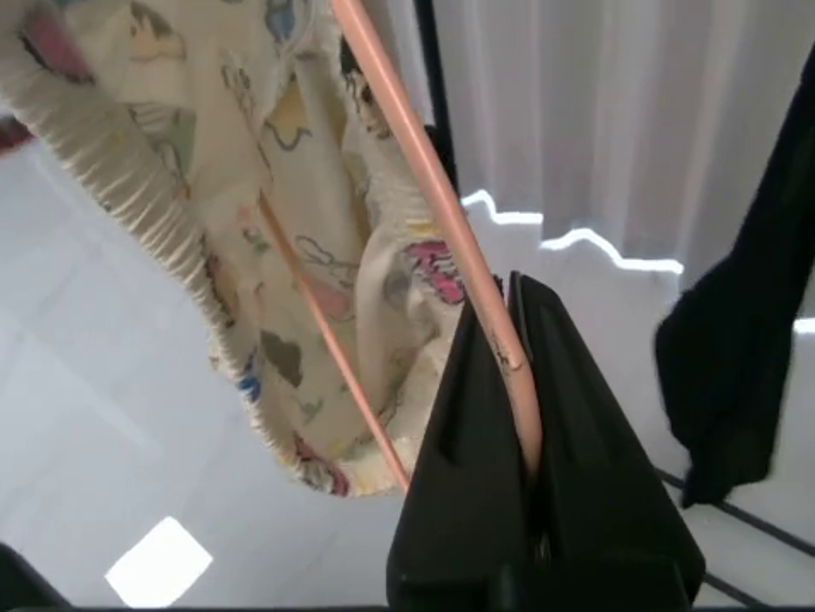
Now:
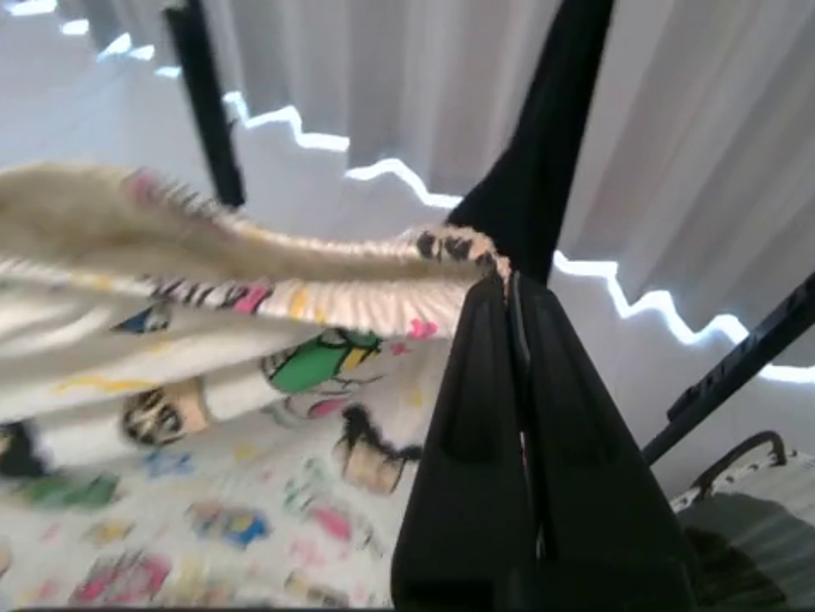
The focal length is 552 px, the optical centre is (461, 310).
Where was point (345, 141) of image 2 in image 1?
[539, 215]
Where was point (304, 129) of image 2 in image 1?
[498, 208]
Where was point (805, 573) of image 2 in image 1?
out of view
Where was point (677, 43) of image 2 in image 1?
out of view
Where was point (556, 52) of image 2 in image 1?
[803, 127]
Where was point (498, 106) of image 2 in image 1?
[695, 167]
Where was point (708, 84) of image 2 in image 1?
out of view
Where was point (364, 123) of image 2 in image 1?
[557, 198]
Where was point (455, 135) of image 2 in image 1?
[650, 200]
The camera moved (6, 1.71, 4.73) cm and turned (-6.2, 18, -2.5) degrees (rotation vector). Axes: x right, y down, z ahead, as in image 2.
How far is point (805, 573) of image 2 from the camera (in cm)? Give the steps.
In image 1: out of view, so can't triangulate
Depth by eye: about 86.7 cm
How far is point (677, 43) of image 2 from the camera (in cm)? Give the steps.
In image 1: out of view, so can't triangulate
Depth by eye: about 96.1 cm
